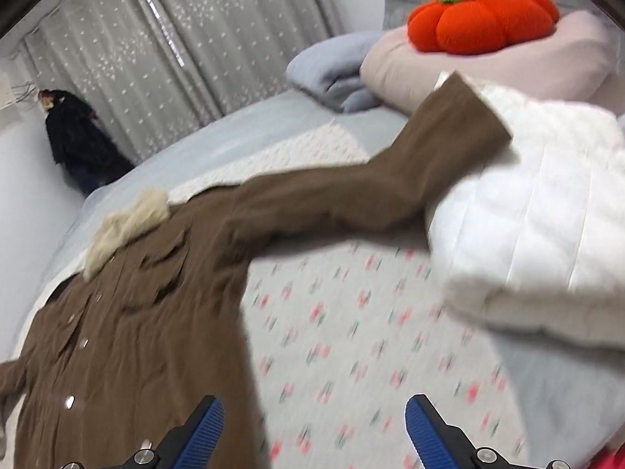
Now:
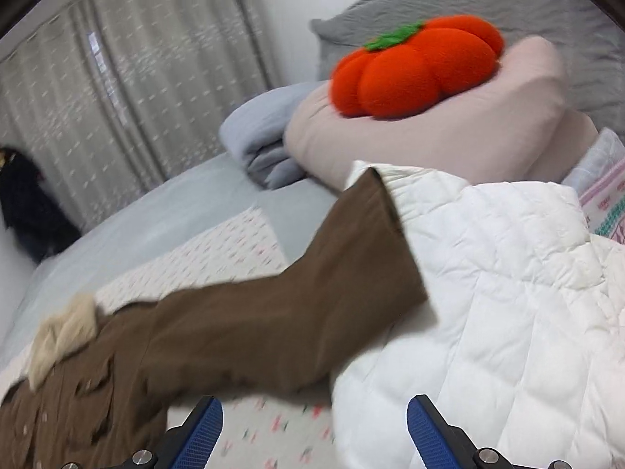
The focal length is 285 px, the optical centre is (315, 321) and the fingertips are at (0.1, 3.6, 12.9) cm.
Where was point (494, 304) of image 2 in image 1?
[559, 159]
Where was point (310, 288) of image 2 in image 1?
[404, 158]
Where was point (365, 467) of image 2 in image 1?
[471, 265]
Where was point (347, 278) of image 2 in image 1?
[441, 140]
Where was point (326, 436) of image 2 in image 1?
[420, 271]
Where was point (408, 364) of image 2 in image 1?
[502, 184]
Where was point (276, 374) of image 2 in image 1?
[376, 212]
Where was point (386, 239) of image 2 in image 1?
[476, 106]
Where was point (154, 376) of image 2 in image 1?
[243, 225]
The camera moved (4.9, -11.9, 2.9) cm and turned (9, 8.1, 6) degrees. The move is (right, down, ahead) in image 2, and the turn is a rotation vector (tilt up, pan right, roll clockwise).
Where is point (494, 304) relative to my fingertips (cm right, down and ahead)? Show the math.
Match in image 1: (559, 159)
Lens distortion: too large to triangulate
Estimated depth: about 15.0 cm
Right of the camera: about 11.0 cm
Down from the camera: about -1.1 cm
Offset = (right, down, depth) - fingertips = (11.0, -1.1, 15.0) - (0.1, 3.6, 12.9) = (10.9, -4.7, 2.1) cm
Between the fingers? no
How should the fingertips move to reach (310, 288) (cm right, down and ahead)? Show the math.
Match in image 1: (404, 158)
Lens distortion: too large to triangulate
Estimated depth: about 28.7 cm
Right of the camera = (x - centre x) * depth / focal length = (310 - 315) * 28.7 / 285 = -0.5 cm
Down from the camera = (y - centre y) * depth / focal length = (288 - 321) * 28.7 / 285 = -3.3 cm
Offset = (right, down, depth) - fingertips = (-0.5, -3.3, 28.7) - (0.1, 3.6, 12.9) = (-0.6, -6.9, 15.8) cm
Between the fingers? no
